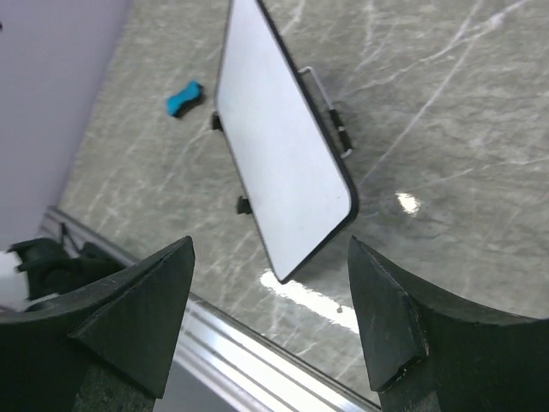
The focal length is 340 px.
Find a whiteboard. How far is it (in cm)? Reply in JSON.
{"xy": [296, 180], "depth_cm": 31.2}
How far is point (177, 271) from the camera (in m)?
0.127
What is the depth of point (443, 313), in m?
0.067
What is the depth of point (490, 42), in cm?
36.1
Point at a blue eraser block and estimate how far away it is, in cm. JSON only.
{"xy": [190, 98], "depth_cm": 56.0}
